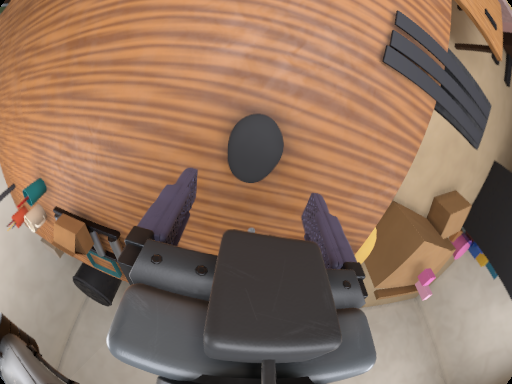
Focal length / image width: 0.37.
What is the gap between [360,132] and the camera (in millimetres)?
293

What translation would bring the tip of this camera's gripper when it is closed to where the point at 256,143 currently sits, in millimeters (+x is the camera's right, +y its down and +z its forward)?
(3, -74, 118)

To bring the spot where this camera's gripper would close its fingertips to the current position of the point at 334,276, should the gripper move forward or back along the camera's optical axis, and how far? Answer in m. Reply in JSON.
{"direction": "back", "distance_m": 0.085}

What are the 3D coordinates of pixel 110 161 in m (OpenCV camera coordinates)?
(-0.321, -0.067, 0.331)

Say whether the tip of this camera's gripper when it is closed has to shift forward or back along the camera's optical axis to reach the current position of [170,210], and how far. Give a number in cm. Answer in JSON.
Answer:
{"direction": "back", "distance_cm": 5.9}

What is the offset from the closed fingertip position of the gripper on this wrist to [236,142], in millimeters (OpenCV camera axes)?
(-27, -78, 126)

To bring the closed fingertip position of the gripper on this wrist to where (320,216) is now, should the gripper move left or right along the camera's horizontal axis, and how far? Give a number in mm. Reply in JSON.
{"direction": "right", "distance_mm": 48}

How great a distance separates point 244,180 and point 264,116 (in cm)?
11.9

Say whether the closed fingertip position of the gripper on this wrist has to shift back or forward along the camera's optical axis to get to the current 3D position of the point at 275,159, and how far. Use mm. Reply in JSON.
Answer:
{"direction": "forward", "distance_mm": 137}

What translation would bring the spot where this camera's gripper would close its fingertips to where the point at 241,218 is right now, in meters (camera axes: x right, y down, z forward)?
(-0.028, 0.054, 0.243)

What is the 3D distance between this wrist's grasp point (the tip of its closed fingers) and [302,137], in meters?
0.19

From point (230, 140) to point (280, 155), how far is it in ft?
0.27

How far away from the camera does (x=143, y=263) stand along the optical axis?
5.8cm

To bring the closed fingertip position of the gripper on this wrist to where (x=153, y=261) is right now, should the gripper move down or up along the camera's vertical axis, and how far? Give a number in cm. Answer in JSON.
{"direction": "down", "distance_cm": 2.3}

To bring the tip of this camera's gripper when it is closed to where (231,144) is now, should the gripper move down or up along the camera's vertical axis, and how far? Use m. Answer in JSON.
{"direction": "up", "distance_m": 0.077}

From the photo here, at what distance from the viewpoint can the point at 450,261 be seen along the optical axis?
199.3 cm

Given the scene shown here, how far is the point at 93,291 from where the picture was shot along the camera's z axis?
105.9cm

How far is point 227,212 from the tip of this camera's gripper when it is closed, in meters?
0.25

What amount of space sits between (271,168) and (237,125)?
0.09 metres

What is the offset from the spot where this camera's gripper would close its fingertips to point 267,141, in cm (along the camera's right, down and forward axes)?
(1.9, -7.7, 11.5)
